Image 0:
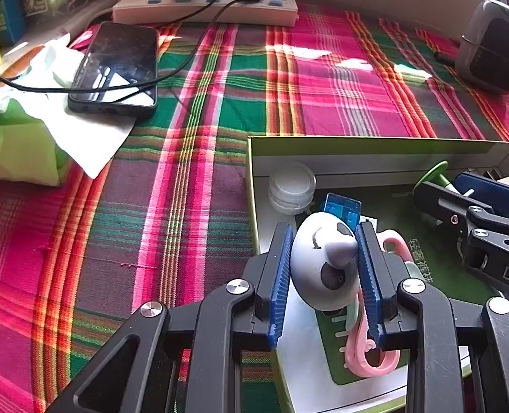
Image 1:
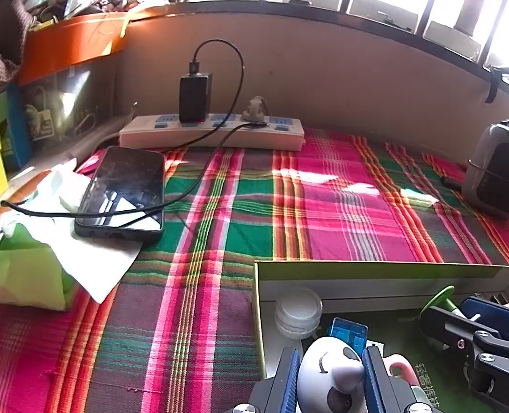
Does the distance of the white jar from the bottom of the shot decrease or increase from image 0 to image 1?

decrease

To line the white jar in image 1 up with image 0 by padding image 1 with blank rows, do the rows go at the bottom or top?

bottom

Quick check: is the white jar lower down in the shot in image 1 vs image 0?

yes

